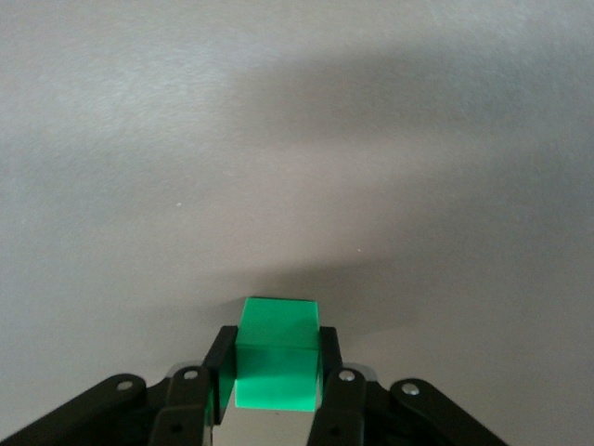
Question: Can you tell if the spot at pixel (x=376, y=292) is more than 3 in away from the camera? (yes/no)
Answer: yes

Question: Point to a green cube.
Answer: (x=277, y=358)

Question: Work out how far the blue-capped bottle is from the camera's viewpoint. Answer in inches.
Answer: not in the image

